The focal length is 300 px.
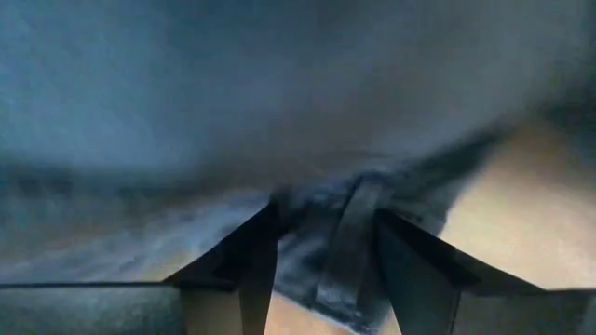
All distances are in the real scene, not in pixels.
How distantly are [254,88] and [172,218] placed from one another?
0.207 ft

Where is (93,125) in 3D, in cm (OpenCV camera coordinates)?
(-8.2, -1.8, 11.9)

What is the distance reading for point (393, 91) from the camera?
0.110m

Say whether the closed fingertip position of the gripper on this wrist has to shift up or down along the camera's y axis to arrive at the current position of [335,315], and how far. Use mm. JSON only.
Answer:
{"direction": "down", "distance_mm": 32}

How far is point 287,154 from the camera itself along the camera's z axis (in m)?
0.121

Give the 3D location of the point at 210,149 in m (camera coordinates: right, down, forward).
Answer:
(-0.035, -0.008, 0.121)

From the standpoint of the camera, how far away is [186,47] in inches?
4.25

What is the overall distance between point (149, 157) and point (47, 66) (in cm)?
4.8

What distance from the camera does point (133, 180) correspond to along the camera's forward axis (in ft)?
0.408

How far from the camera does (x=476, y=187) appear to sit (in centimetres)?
11.3

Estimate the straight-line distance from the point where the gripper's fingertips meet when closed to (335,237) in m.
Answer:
0.007

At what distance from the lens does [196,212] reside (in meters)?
0.124

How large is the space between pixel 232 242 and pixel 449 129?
8.9 centimetres

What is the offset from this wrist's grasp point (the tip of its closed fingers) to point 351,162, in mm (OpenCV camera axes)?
(10, -21, 10)

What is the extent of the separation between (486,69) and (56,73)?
0.157m

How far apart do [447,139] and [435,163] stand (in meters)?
0.010

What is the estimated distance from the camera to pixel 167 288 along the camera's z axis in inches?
1.37

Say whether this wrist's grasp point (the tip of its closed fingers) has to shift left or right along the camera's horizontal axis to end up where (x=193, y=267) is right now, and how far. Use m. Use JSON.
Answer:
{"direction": "left", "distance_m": 0.033}

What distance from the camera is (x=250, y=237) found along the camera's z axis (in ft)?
0.258

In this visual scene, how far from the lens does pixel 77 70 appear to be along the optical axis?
11.2cm

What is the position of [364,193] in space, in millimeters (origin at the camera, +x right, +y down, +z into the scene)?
(25, 9, 114)

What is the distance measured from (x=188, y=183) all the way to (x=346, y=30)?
0.277ft
